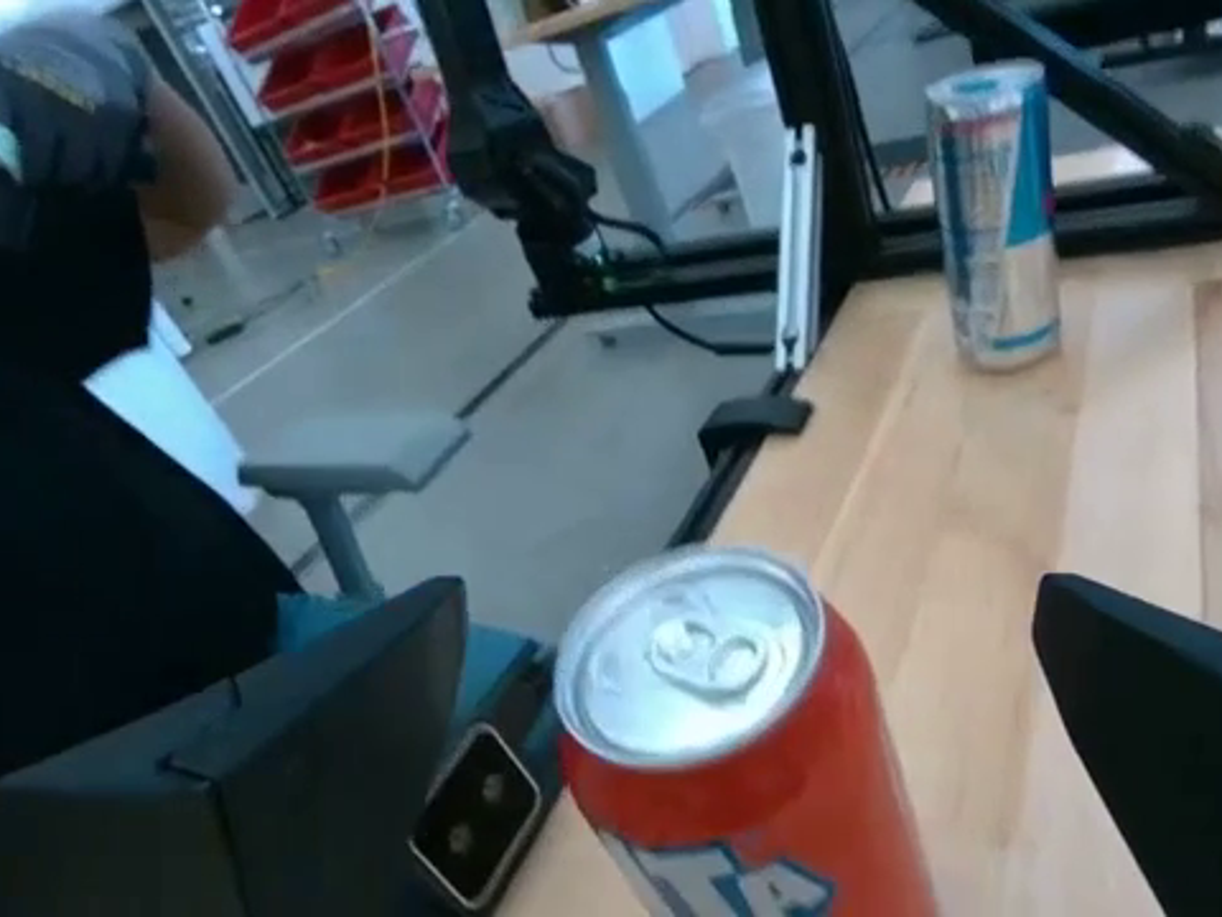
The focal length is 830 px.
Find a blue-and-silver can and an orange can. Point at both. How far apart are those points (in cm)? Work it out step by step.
Blue-and-silver can: pixel (986, 103), depth ≈ 35.2 cm
Orange can: pixel (726, 752), depth ≈ 13.8 cm
Difference across the image ≈ 23.7 cm
Depth difference = 35.2 - 13.8 = 21.4 cm
Straight-line distance = √(difference across the image² + depth difference²) = √(23.7² + 21.4²) = 31.9 cm
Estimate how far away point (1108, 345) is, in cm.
40.9
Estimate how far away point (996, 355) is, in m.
0.411
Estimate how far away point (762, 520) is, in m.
0.382
